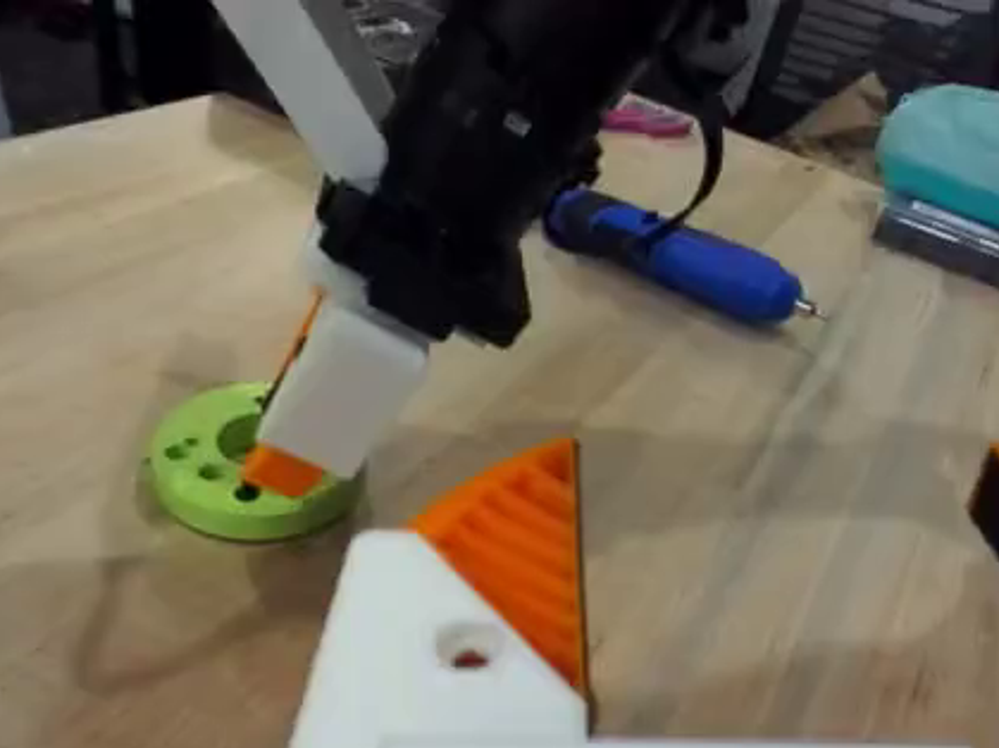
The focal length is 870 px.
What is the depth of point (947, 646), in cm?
39.8
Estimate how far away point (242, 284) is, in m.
0.511
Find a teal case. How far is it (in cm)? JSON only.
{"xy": [988, 153], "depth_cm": 75.5}
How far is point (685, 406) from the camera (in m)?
0.509
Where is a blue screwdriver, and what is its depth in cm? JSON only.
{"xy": [718, 272], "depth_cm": 58.0}
